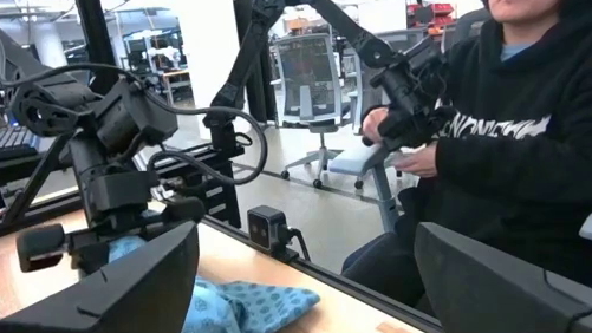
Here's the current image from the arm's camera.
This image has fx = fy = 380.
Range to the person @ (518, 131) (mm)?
658 millimetres.
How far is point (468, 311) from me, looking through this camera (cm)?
8.4 centimetres.
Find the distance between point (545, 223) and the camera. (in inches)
25.7 inches.
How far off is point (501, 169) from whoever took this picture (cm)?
62.4 centimetres.
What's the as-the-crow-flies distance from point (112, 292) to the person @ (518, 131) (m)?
0.722 metres.
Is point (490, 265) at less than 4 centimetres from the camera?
No.
